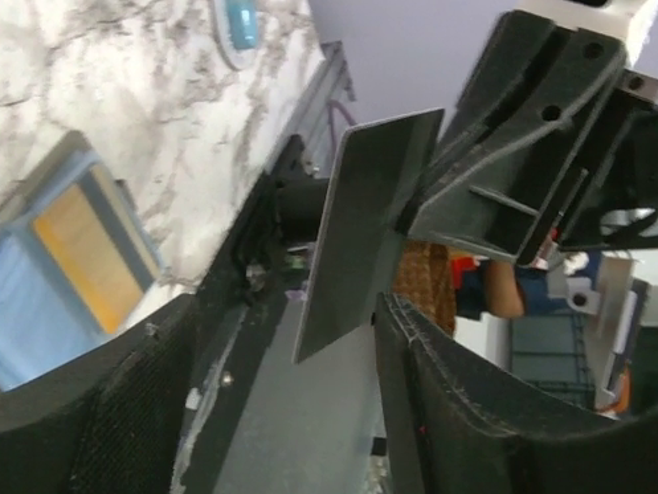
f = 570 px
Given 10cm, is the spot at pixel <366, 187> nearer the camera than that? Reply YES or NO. NO
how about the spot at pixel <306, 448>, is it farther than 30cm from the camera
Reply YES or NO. YES
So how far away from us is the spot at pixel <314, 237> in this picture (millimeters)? The spot at pixel <314, 237> sits about 557mm away.
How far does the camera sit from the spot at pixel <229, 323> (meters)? Approximately 0.482m.
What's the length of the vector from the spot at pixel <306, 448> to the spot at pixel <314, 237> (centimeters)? I'd say 24.6cm.
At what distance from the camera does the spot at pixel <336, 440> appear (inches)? The depth is 28.9in.
